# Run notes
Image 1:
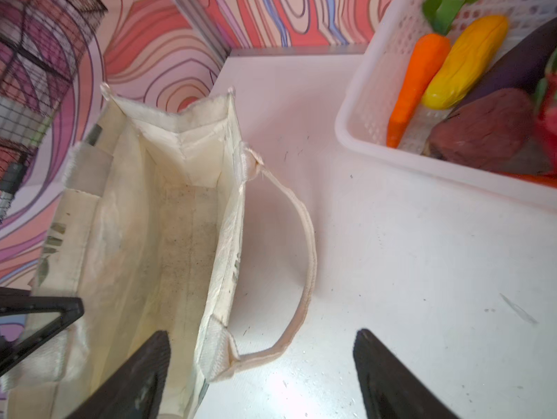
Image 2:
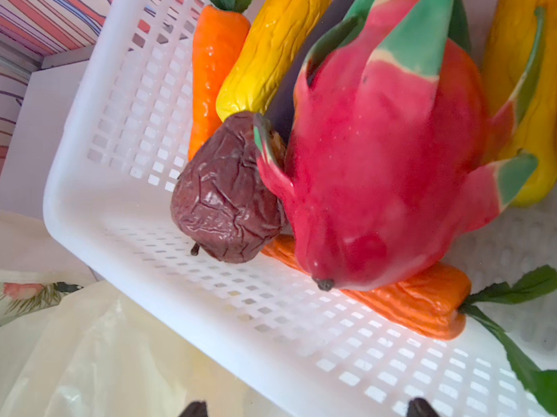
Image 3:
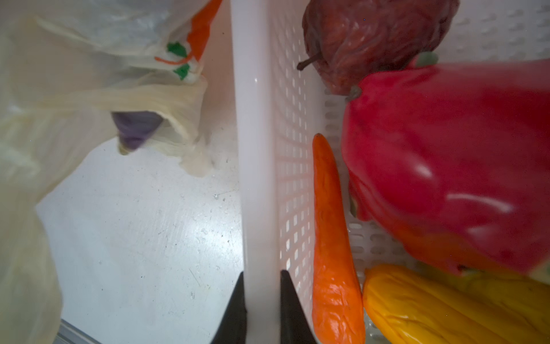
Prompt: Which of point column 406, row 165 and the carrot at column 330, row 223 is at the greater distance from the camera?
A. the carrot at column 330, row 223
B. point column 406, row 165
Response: A.

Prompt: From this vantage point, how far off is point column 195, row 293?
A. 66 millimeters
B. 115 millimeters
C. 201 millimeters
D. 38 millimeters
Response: C.

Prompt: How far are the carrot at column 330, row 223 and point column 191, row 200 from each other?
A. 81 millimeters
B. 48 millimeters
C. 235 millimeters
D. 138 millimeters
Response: D.

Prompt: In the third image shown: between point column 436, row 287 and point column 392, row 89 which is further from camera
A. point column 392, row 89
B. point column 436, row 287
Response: B.

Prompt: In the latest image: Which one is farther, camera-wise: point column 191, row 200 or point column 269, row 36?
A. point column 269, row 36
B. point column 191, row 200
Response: B.

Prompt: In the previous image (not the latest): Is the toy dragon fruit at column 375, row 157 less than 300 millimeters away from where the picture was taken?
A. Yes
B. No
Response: A.

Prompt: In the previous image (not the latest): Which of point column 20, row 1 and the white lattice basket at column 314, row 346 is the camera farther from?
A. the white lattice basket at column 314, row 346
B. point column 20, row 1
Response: B.

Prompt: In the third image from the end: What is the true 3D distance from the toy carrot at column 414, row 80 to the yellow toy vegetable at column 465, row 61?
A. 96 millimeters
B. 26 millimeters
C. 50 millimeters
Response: C.

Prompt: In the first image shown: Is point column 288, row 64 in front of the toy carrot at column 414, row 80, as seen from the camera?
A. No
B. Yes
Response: A.

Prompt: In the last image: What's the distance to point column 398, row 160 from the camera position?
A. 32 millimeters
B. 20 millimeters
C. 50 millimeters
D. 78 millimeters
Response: D.

